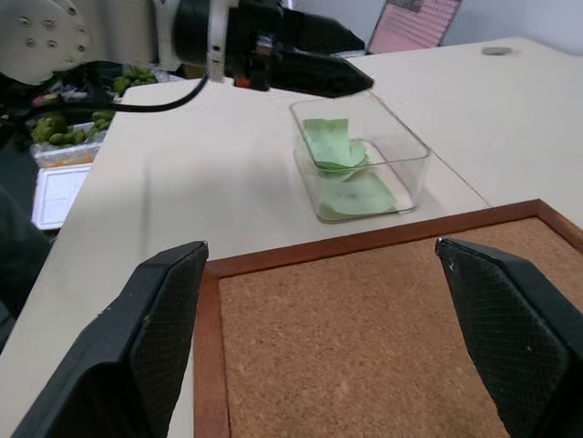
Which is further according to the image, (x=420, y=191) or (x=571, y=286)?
(x=420, y=191)

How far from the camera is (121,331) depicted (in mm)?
61

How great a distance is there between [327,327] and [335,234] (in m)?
0.10

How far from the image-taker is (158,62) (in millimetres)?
246

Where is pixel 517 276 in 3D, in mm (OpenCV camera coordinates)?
(47, 12, 72)

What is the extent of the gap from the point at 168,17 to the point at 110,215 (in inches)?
7.86

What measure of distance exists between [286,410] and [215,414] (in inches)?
1.47

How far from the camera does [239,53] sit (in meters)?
0.24

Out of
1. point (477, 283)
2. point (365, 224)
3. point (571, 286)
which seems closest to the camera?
point (477, 283)

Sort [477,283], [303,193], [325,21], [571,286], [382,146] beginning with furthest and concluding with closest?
[382,146], [303,193], [325,21], [571,286], [477,283]

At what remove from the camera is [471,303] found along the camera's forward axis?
86 millimetres

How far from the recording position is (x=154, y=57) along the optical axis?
243mm

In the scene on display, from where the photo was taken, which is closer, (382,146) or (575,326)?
(575,326)

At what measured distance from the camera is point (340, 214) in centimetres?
31.8

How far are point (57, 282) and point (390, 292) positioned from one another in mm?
255

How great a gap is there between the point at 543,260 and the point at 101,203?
1.293 feet

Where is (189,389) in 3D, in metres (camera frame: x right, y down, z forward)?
(-0.055, 0.096, 0.200)

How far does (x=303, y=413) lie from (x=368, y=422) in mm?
33

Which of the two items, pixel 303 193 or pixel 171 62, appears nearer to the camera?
pixel 171 62

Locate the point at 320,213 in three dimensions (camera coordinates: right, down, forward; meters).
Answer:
(0.030, -0.005, 0.320)

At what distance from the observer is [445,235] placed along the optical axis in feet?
0.94

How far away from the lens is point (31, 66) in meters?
0.22

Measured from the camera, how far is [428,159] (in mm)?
293
